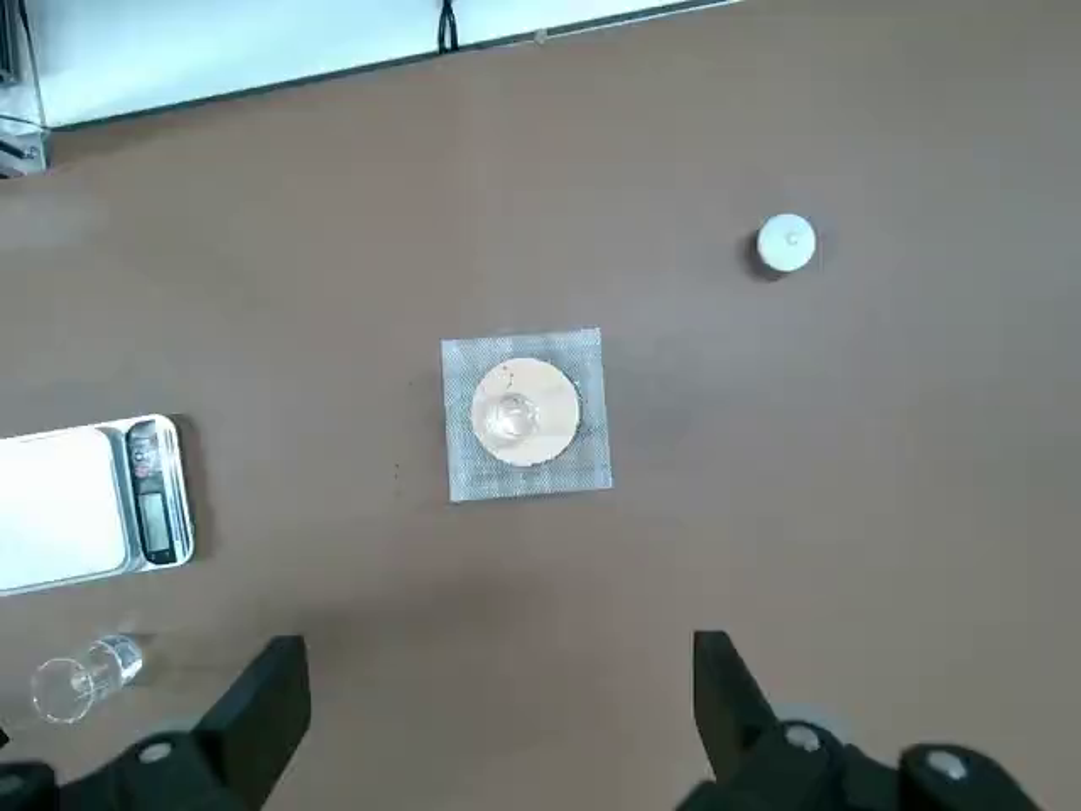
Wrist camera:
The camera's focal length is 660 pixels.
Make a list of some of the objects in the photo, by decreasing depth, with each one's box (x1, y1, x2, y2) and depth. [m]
silver digital scale: [0, 414, 193, 596]; 0.615 m
round white disc: [757, 213, 816, 272]; 0.589 m
round white disc: [471, 358, 581, 466]; 0.502 m

